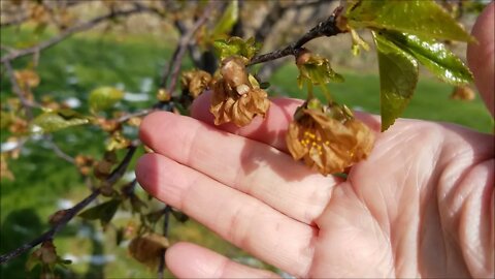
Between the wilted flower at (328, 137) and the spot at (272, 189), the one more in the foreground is the wilted flower at (328, 137).
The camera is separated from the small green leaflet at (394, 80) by 287 mm.
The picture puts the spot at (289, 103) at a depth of 386 mm.
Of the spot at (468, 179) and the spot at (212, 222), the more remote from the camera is the spot at (212, 222).
